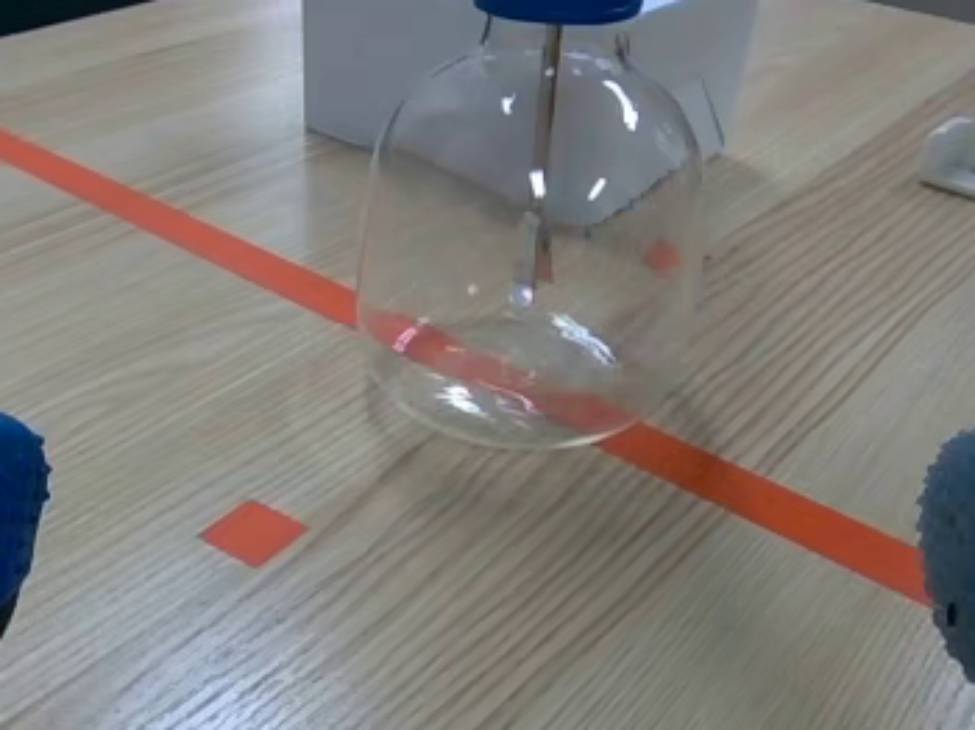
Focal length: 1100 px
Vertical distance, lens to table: 18.0 centimeters.
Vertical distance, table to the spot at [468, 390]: 2.2 centimeters.
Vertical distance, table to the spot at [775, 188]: 0.0 centimeters.
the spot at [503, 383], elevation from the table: 2.6 centimeters.
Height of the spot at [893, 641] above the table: 0.0 centimeters.
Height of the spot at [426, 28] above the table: 5.8 centimeters.
